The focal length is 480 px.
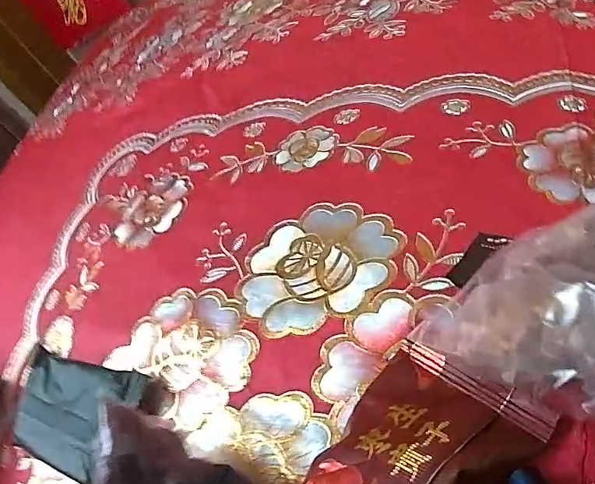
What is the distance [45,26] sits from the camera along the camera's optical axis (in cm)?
60.2

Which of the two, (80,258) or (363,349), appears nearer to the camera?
(363,349)

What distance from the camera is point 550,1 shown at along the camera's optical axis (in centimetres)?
21.5

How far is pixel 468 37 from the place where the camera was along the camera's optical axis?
0.716 ft

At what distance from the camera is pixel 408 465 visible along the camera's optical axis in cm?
10.0

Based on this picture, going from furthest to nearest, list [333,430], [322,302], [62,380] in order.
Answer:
[62,380] → [322,302] → [333,430]

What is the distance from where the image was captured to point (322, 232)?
0.181 m

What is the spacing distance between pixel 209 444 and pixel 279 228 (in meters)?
0.087

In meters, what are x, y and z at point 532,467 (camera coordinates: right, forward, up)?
(0.055, 0.094, -0.052)

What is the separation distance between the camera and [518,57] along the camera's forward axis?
0.644ft

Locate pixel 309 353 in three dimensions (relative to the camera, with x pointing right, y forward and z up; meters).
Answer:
(0.004, 0.155, -0.036)

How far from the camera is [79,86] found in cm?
44.4

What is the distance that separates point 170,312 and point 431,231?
0.109 m

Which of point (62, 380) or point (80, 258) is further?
point (80, 258)

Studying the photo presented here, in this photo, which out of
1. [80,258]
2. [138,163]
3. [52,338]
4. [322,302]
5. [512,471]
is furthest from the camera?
[138,163]

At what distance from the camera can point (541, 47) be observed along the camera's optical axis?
19.5 cm

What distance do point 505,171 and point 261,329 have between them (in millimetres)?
105

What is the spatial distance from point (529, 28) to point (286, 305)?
18.2cm

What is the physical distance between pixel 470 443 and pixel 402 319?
0.052m

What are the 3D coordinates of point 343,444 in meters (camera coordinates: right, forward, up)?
(0.011, 0.110, -0.049)

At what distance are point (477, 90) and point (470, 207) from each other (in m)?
0.067

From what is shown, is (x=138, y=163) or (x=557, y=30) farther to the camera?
(x=138, y=163)

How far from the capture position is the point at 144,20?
18.67 inches
